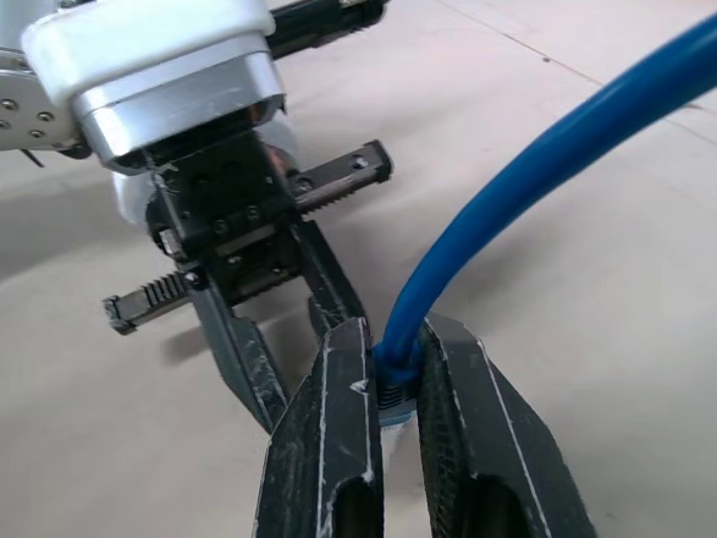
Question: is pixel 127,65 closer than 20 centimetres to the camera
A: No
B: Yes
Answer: B

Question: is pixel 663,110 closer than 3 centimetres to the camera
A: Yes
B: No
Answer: B

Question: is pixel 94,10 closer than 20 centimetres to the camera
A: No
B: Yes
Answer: B

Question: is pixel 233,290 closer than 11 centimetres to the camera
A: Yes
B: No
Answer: B

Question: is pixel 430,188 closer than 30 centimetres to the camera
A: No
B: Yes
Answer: B

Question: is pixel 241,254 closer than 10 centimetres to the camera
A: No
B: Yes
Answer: A

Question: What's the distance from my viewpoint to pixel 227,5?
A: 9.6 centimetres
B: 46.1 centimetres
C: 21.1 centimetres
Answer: A

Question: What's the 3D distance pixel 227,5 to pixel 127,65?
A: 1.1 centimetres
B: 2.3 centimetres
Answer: B

